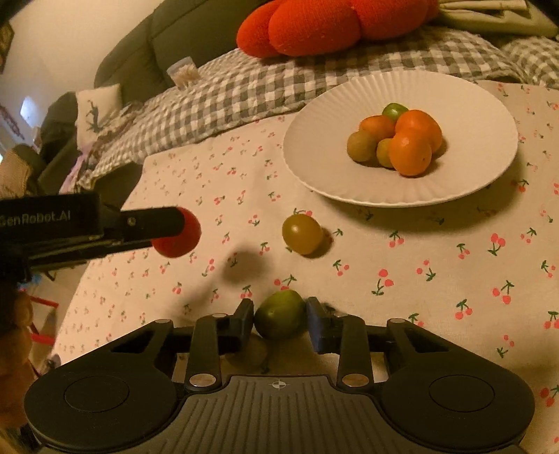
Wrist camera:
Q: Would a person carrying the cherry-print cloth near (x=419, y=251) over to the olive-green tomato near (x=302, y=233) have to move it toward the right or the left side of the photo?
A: left
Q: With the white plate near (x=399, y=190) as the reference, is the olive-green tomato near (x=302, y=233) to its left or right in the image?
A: left
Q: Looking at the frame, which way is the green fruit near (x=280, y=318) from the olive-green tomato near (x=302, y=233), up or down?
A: down
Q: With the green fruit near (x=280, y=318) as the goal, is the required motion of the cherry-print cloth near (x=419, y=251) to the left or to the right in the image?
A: left
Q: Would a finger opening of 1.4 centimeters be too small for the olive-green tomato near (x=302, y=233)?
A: yep
